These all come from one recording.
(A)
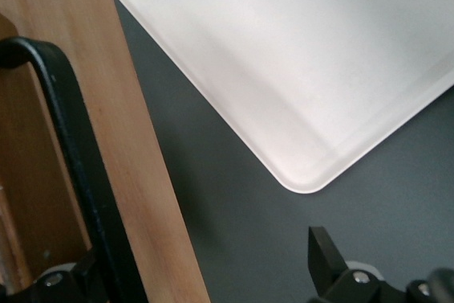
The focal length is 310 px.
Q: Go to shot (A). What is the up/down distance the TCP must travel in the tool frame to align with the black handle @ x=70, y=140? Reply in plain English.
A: 5.3cm up.
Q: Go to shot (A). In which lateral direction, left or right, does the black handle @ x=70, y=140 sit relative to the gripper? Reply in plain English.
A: Hmm, left.
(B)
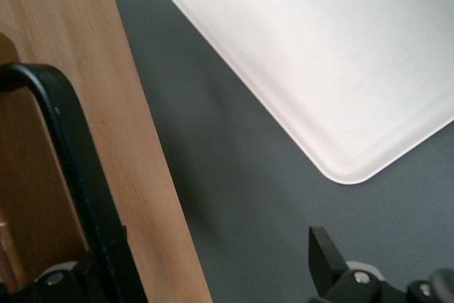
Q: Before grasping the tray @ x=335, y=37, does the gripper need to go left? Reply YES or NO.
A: NO
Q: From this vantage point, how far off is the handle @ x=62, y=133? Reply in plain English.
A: It's roughly 10.1cm from the lens.
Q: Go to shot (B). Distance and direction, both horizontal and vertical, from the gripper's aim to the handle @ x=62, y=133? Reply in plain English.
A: It needs 4.6cm to the left and 5.7cm up.
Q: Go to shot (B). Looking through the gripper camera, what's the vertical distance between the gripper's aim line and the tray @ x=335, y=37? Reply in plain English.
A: Jog 12.3cm up.
